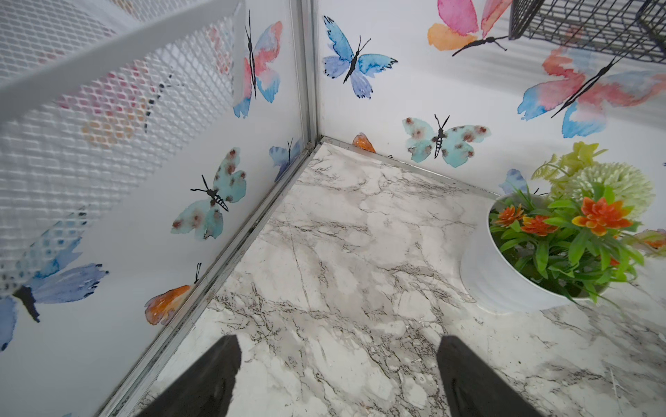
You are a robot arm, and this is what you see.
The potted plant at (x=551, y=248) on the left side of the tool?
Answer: no
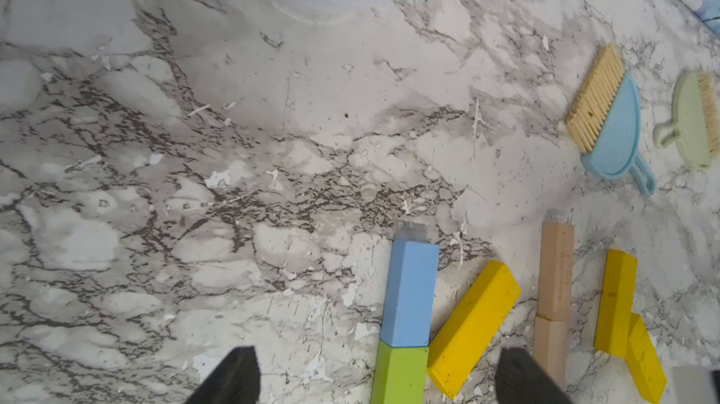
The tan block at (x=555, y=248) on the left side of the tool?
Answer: no
